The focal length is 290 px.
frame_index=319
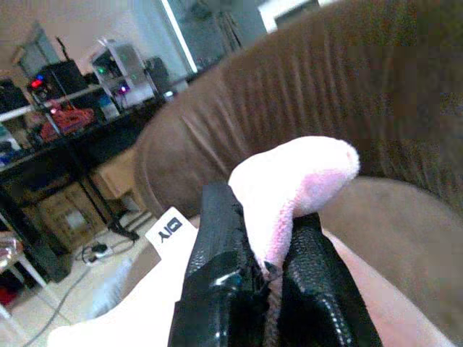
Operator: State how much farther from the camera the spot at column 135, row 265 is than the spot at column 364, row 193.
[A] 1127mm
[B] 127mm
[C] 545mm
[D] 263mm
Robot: B
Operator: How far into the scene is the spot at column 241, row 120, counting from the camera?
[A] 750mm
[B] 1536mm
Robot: A
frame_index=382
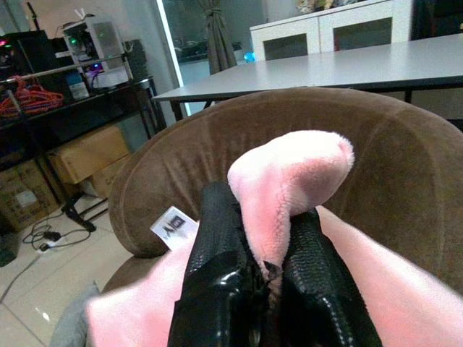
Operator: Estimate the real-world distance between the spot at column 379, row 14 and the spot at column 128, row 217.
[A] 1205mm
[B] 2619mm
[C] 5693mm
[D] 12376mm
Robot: A
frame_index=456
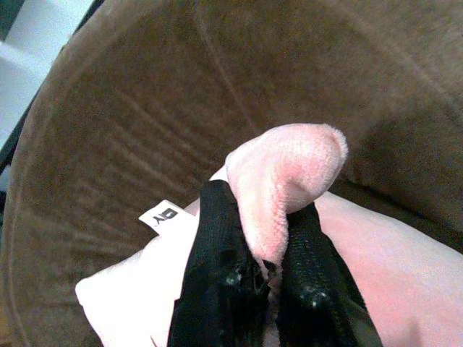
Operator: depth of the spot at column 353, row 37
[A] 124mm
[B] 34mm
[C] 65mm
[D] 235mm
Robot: D
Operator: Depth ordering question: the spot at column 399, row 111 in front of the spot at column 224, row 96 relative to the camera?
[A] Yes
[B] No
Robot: A
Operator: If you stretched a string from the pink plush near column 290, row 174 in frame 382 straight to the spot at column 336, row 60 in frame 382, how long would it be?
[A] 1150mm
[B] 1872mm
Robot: A
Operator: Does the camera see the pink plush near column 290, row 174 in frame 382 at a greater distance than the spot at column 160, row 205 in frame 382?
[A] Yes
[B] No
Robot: B
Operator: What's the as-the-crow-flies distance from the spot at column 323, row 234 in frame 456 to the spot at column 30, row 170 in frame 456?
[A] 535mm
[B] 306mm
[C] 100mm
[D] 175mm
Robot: A
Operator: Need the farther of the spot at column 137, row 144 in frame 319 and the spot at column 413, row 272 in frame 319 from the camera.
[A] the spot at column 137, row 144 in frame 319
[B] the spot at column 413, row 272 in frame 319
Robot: A
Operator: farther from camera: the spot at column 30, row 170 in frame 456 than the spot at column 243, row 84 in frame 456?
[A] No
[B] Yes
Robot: B
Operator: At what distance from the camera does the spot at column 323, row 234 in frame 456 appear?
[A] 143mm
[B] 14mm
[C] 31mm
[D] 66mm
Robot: D
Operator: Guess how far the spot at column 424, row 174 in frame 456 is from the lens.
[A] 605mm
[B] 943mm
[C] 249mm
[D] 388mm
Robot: C
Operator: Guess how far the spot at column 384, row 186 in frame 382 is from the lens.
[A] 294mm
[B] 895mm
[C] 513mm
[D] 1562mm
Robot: C
